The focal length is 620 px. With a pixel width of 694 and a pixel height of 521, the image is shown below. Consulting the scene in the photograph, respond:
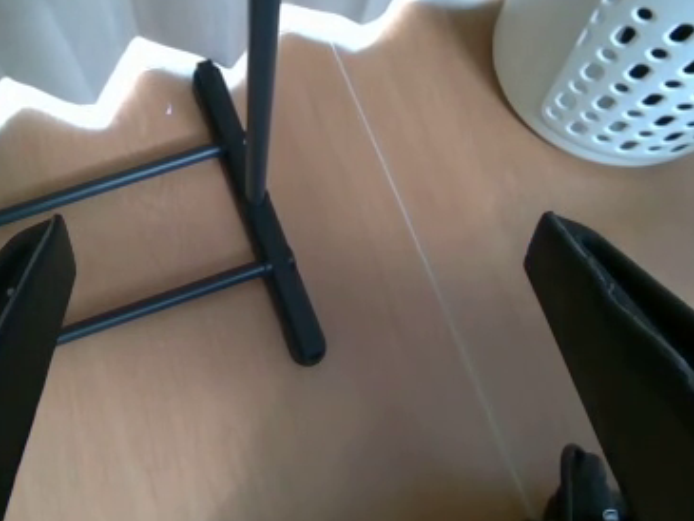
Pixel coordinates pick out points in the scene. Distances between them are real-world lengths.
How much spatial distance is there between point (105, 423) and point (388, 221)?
40.6cm

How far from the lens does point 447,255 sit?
30.71 inches

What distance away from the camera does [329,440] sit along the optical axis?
0.692 m

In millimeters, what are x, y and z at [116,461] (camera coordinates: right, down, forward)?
(-248, 217, 646)

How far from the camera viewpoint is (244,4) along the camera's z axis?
70.3 cm

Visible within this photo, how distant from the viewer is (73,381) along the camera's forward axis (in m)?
0.661

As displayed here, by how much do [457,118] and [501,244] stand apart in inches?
6.95

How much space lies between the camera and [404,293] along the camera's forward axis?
757mm

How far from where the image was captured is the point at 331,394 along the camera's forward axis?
2.320 feet

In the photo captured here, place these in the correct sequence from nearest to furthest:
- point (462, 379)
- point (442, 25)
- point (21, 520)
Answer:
point (21, 520) < point (462, 379) < point (442, 25)

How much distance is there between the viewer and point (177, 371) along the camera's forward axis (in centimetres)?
68.4

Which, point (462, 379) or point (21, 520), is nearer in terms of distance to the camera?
point (21, 520)

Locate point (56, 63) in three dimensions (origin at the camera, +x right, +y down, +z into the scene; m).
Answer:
(-0.320, -0.218, 0.649)

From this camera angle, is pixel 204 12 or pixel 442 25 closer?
pixel 204 12

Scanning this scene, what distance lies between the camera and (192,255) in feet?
2.380

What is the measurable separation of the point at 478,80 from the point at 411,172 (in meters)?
0.168

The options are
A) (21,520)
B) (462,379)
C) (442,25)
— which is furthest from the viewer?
(442,25)

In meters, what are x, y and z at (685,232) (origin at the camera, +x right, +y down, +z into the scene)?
(0.417, -0.035, 0.842)

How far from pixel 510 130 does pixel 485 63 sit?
101mm

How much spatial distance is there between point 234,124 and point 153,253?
0.616ft

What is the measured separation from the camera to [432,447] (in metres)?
0.709

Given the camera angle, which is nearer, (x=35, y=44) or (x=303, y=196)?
(x=35, y=44)

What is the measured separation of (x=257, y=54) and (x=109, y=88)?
409 mm
